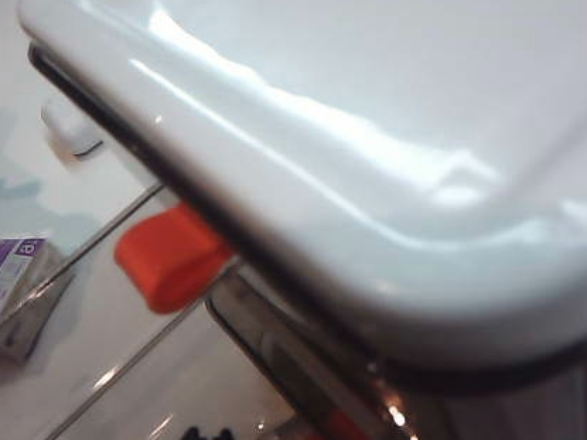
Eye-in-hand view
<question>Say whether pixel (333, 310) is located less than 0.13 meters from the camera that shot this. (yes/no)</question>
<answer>Yes.</answer>
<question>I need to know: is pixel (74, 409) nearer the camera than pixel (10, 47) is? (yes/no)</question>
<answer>Yes.</answer>
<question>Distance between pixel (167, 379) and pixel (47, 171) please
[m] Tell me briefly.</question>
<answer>approx 0.18 meters</answer>
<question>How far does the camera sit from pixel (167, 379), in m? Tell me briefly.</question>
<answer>Roughly 0.26 meters.</answer>
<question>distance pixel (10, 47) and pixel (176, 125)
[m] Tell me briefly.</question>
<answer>Estimated: 0.49 meters.</answer>
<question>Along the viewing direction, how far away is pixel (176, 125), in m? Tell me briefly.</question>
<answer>Close to 0.08 meters.</answer>
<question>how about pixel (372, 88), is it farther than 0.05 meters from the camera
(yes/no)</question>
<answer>Yes.</answer>
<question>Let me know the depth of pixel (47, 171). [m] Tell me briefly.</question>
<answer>Estimated at 0.38 meters.</answer>
